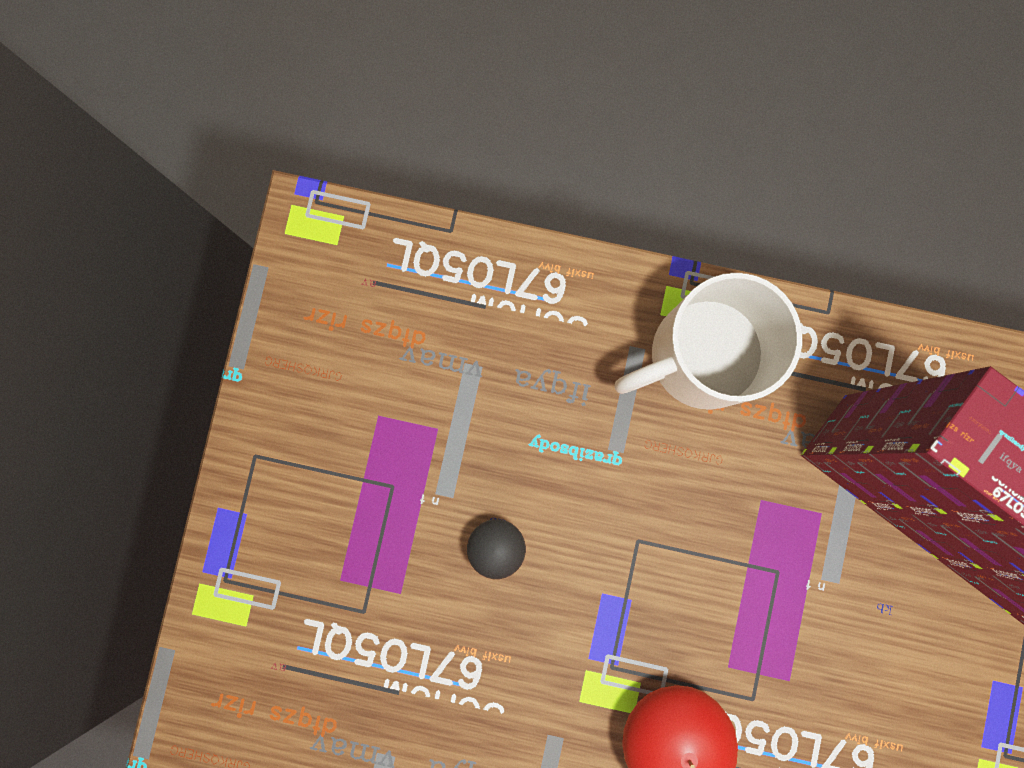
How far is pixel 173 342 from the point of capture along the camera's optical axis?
925 millimetres

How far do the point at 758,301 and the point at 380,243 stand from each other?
0.265 metres

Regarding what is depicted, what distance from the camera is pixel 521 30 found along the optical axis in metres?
1.440

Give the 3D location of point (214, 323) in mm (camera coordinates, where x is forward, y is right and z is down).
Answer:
(1028, -324, -66)

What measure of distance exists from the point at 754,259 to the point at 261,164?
2.472 ft

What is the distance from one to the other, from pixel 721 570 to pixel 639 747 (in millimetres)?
134

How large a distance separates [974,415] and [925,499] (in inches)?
3.66

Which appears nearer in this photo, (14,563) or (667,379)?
(667,379)

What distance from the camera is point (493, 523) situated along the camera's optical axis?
0.628 m

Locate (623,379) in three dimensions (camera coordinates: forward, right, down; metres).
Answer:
(0.599, 0.071, -0.003)

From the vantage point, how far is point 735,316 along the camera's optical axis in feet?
2.178

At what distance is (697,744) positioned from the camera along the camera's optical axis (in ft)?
1.901

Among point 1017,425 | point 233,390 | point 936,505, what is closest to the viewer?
point 1017,425

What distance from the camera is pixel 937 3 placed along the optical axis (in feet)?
4.729

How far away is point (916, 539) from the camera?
64.2 centimetres

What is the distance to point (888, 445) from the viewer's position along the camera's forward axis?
512mm

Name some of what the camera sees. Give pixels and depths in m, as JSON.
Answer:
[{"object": "ball", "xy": [496, 549], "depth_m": 0.616}]

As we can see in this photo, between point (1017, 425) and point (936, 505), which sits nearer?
point (1017, 425)
